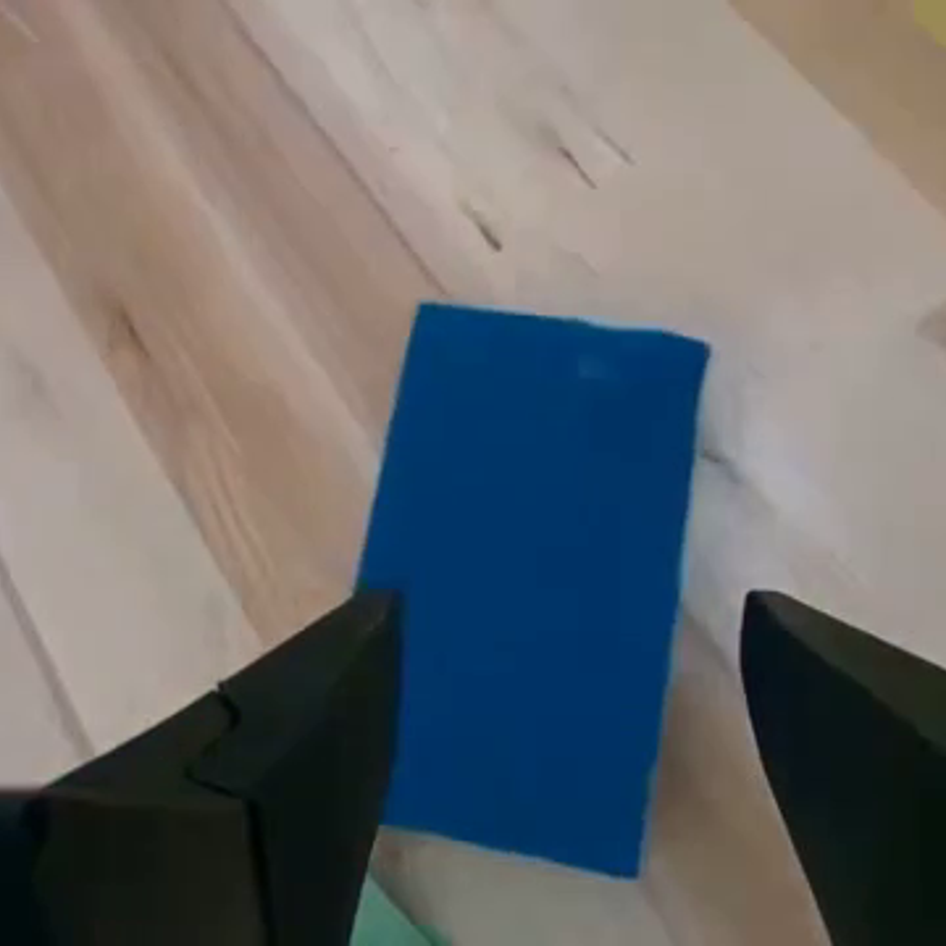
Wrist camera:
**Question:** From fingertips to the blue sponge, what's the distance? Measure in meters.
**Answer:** 0.054 m

